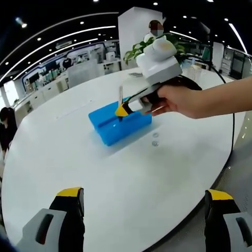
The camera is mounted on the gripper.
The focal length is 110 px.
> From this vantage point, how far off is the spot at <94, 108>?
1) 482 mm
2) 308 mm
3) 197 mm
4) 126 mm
1
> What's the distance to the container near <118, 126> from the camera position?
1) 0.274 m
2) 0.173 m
1
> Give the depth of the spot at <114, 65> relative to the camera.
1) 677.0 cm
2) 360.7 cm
2
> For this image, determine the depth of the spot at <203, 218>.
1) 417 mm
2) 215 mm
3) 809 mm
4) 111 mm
4
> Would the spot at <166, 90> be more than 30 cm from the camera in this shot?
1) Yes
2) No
2
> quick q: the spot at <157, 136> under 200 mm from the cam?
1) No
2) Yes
1
